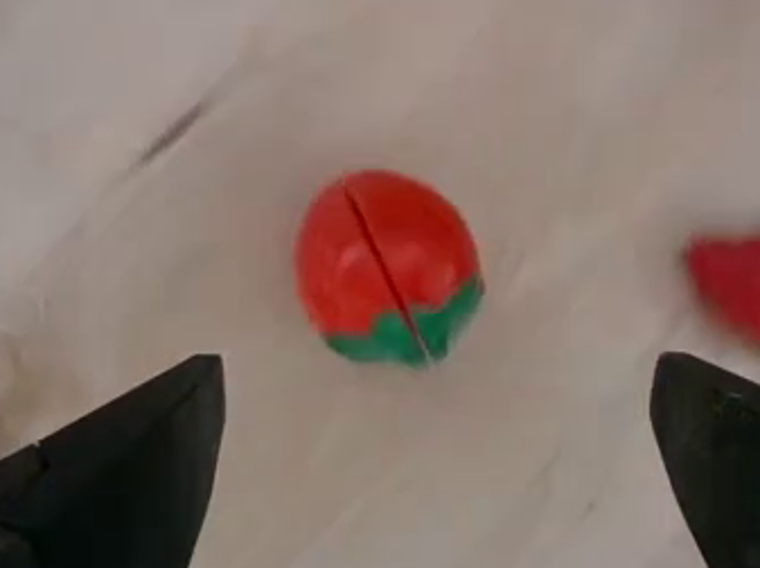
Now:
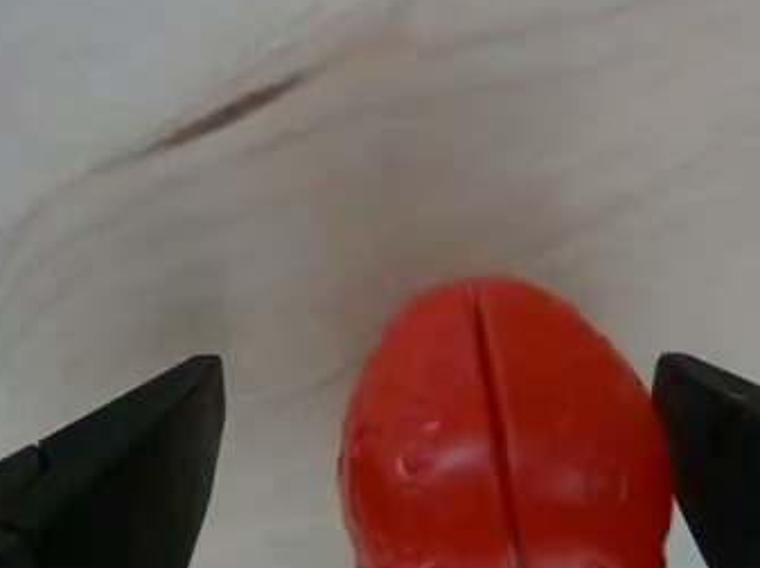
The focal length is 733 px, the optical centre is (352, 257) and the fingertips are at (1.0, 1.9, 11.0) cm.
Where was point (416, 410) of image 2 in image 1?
[327, 247]
